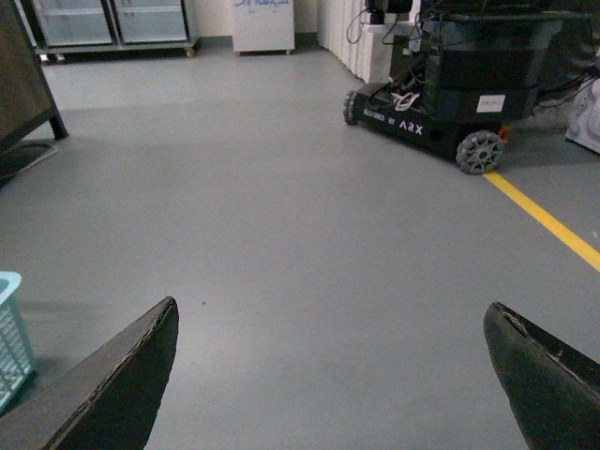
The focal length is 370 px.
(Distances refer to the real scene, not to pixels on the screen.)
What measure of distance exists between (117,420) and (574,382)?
8.9cm

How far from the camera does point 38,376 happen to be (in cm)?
68.2

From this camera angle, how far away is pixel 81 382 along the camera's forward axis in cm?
6.8

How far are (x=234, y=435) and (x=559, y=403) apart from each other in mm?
614

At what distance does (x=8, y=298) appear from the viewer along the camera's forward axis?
23.29 inches

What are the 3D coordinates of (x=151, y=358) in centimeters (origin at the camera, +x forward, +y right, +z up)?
(8.3, -3.3, -2.9)

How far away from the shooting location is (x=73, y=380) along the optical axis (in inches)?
2.73

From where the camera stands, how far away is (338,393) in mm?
649

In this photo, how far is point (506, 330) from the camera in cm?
9.0

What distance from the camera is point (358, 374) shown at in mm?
679

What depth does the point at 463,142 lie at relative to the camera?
1283mm

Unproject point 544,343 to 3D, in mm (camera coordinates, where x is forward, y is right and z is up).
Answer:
(80, 53, -25)

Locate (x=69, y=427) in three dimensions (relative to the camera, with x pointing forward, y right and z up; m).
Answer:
(0.060, -0.037, -0.032)

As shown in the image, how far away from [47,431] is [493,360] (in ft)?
0.320

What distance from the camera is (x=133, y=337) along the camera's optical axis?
0.080 m
